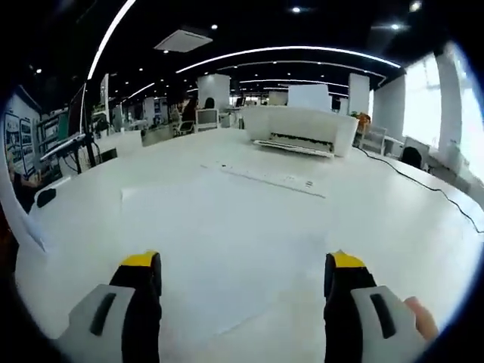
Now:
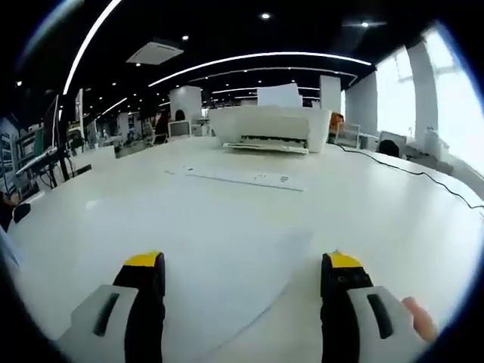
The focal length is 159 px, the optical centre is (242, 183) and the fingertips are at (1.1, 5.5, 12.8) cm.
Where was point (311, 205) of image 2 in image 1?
[329, 211]
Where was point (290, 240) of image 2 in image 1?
[306, 242]
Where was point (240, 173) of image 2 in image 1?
[267, 173]
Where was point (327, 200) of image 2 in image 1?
[345, 208]
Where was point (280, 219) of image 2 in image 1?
[300, 222]
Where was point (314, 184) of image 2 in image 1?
[337, 190]
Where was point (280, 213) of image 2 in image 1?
[301, 216]
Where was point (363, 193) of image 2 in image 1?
[378, 205]
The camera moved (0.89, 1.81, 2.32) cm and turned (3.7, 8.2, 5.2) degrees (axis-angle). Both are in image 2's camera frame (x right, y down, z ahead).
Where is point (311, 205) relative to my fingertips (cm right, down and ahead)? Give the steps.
In image 1: (329, 211)
Lens distortion: too large to triangulate
Depth by eye ≈ 19.7 cm
Right of the camera ≈ 9.1 cm
Down from the camera ≈ 2.9 cm
Offset = (right, down, depth) - fingertips = (9.1, 2.9, 19.7) - (1.1, 5.5, 12.8) = (8.0, -2.6, 6.9) cm
If I closed now, would that point be between the fingertips? no
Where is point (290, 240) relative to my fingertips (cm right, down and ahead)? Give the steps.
In image 1: (306, 242)
Lens distortion: too large to triangulate
Depth by eye ≈ 13.9 cm
Right of the camera ≈ 4.5 cm
Down from the camera ≈ 5.4 cm
Offset = (right, down, depth) - fingertips = (4.5, 5.4, 13.9) - (1.1, 5.5, 12.8) = (3.4, -0.1, 1.1) cm
If I closed now, would that point be between the fingertips? maybe
